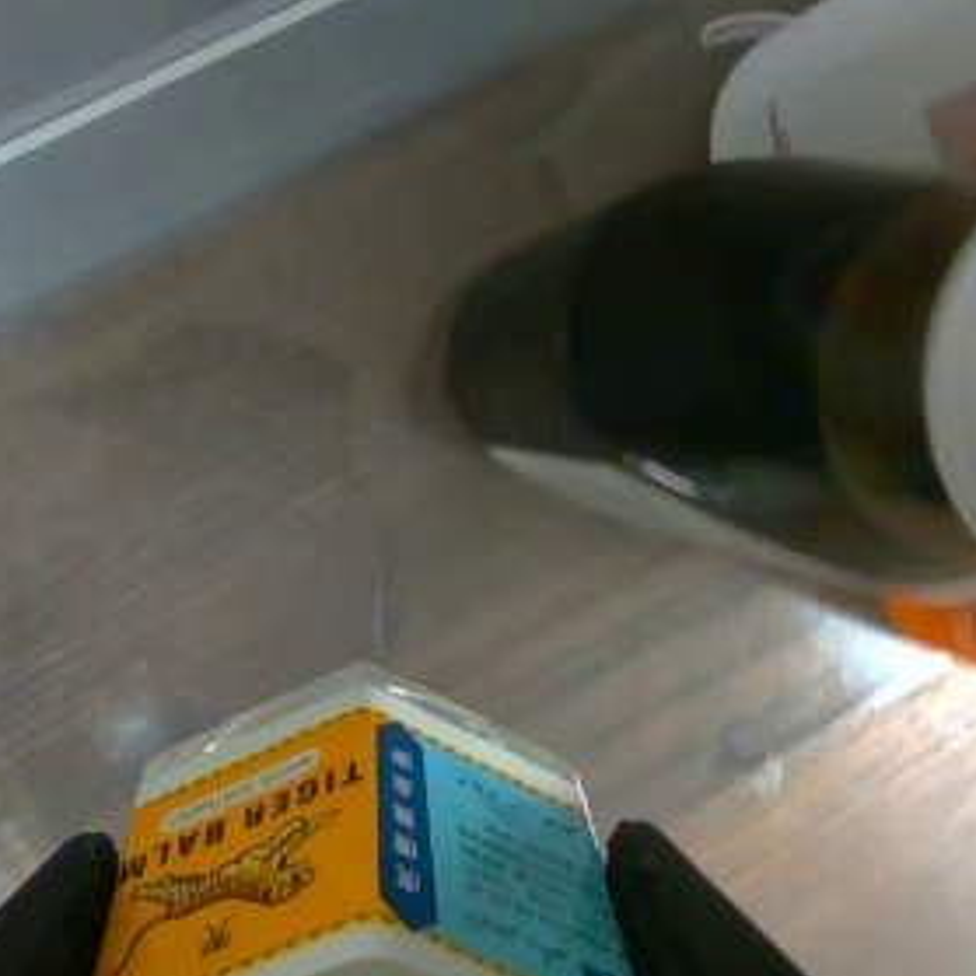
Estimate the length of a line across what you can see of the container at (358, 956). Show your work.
Actual span: about 3.6 cm
Opposite edges: (120, 888), (603, 888)
Span in pixels = 603 - 120 = 483 px
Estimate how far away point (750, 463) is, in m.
0.092
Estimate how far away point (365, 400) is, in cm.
16.3
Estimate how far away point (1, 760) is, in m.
0.158
